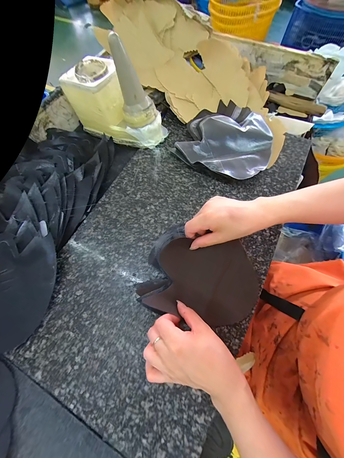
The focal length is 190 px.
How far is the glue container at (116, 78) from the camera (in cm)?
40.6
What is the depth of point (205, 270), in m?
0.30
